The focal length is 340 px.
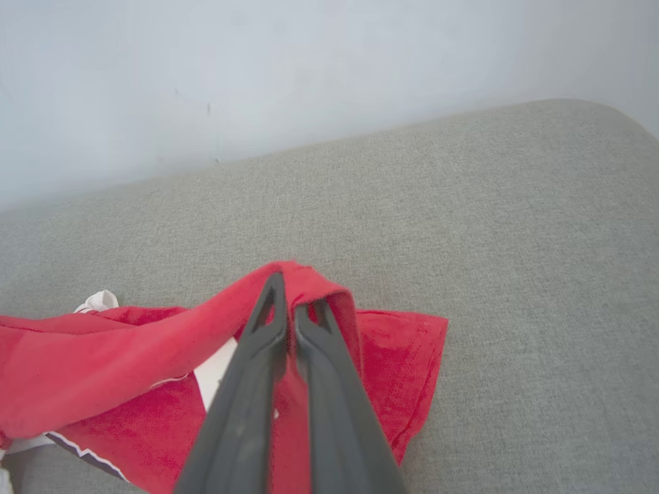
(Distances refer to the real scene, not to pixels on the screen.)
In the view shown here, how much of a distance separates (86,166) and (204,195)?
1.180 feet

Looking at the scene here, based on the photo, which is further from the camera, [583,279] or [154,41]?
[154,41]

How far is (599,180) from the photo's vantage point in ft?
1.038

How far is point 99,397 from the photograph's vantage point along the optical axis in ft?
0.600

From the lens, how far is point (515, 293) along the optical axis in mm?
253

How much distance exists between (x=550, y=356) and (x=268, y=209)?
0.858ft

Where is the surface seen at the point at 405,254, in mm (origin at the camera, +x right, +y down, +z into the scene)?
(62, 6, 283)

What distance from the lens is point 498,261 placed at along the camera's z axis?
0.886ft

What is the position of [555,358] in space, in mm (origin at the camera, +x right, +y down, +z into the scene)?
(148, 73, 224)

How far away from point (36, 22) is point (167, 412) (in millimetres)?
523

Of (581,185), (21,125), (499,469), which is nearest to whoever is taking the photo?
(499,469)

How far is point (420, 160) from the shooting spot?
0.359 meters

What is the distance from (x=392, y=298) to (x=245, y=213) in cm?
17.4

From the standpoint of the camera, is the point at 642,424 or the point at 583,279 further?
the point at 583,279

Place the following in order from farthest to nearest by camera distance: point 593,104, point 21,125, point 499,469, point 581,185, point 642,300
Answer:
point 21,125 → point 593,104 → point 581,185 → point 642,300 → point 499,469

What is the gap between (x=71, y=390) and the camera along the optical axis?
0.629ft

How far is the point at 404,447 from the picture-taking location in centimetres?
19.4

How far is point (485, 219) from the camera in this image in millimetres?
298

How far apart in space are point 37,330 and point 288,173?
276 mm

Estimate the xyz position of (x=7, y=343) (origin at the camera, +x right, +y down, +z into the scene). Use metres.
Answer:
(-0.255, 0.076, 0.237)

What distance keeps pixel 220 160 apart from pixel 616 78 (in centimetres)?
63.1

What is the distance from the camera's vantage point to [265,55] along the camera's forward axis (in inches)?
18.58

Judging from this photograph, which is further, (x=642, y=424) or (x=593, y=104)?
(x=593, y=104)
